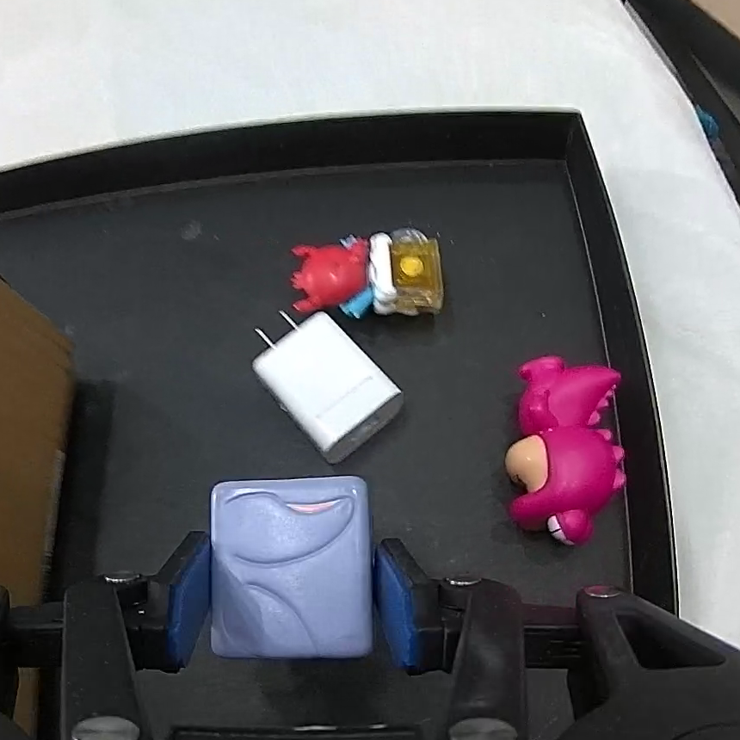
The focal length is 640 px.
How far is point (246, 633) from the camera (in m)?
0.12
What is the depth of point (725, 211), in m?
0.26
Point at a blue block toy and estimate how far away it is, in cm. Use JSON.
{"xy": [291, 567], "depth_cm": 12.5}
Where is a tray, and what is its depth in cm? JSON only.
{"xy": [612, 241], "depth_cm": 23.3}
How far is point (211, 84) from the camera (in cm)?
36.1
